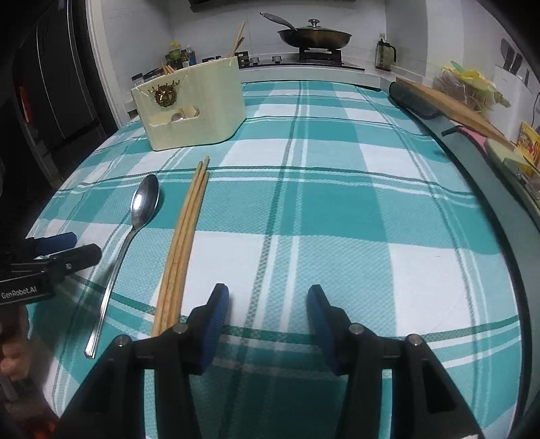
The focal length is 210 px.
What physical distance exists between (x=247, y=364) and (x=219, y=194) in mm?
160

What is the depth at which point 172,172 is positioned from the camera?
0.25 m

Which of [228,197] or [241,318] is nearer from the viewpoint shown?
[241,318]

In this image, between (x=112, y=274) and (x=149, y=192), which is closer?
(x=112, y=274)

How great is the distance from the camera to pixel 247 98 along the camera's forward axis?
44.4 cm

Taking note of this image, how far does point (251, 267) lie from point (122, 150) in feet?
1.39

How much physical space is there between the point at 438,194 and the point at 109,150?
66.6cm

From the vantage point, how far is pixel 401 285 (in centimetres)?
12.5

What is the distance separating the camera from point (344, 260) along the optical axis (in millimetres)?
145

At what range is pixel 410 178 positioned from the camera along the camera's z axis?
197 mm

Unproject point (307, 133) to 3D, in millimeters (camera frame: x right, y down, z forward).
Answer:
(61, -147, 277)

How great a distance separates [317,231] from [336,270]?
0.04 meters

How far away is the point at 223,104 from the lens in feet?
0.82

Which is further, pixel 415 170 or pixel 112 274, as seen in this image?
pixel 415 170

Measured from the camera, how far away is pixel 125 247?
0.565 ft

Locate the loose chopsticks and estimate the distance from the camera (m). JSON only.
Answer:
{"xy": [185, 232], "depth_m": 0.171}

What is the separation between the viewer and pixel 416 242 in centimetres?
14.4

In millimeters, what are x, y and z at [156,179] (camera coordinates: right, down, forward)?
(-123, -61, 204)
